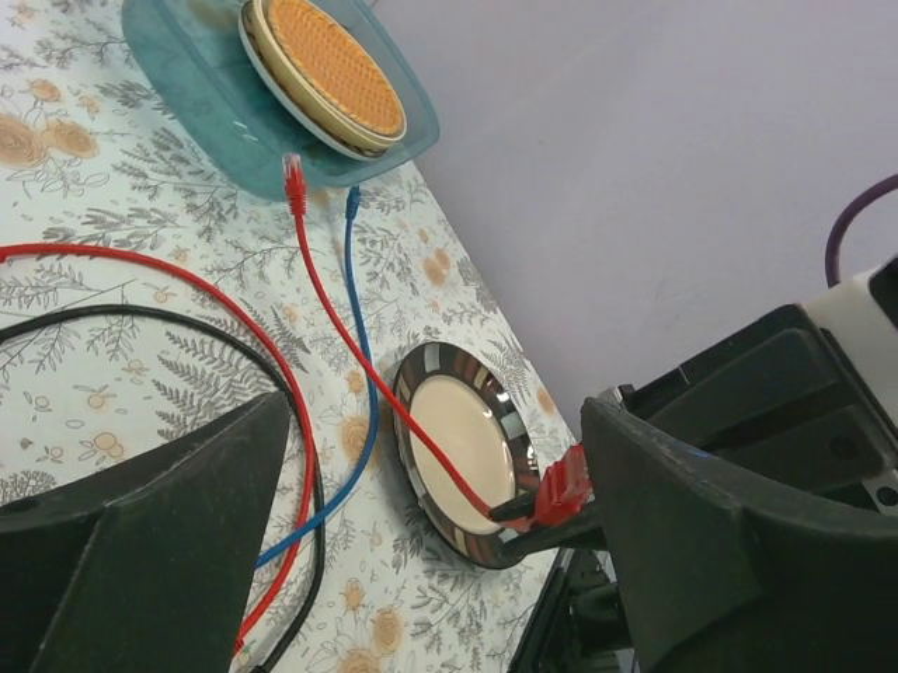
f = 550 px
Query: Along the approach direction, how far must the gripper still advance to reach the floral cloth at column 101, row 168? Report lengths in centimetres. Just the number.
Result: 25.1
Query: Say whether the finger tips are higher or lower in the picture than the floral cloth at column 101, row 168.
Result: lower
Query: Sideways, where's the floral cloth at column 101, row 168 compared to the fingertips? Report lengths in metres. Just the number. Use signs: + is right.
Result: -0.234
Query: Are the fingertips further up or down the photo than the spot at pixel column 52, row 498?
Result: up
